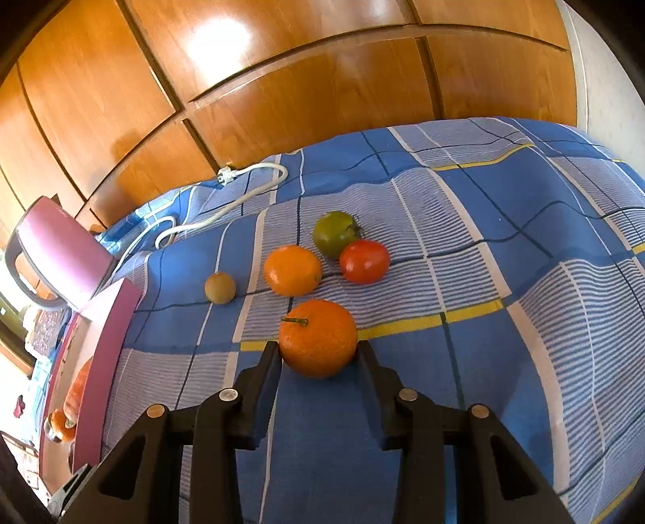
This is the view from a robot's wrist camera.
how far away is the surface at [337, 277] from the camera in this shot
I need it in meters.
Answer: Approximately 0.166 meters.
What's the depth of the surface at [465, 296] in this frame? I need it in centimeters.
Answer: Approximately 12.2 centimeters.
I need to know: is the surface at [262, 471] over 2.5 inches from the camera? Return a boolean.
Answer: True
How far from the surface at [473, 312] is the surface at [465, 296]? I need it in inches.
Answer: Approximately 0.5 inches.
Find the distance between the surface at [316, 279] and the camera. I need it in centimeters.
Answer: Approximately 15.7 centimeters.
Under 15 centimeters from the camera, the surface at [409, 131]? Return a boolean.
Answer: False
